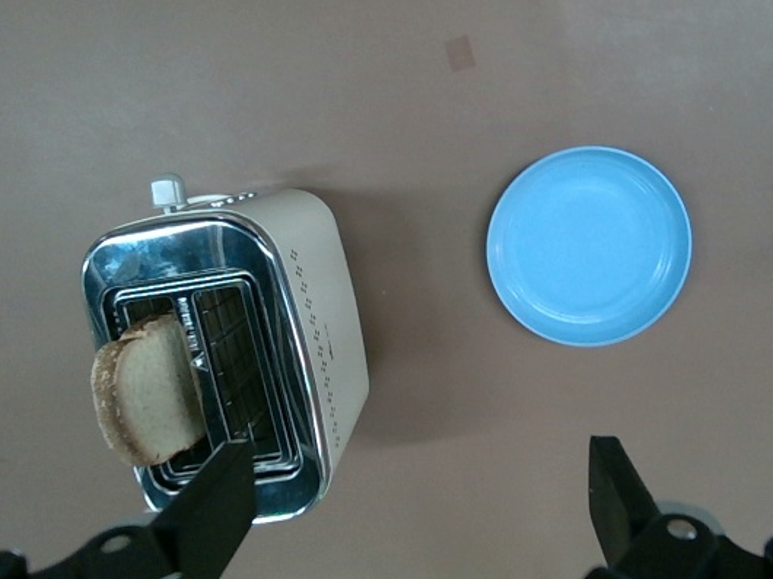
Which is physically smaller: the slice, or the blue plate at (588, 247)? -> The slice.
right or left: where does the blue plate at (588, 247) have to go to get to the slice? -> Left.
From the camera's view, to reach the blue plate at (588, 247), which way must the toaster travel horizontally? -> Right.
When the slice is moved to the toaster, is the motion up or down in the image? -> Up.
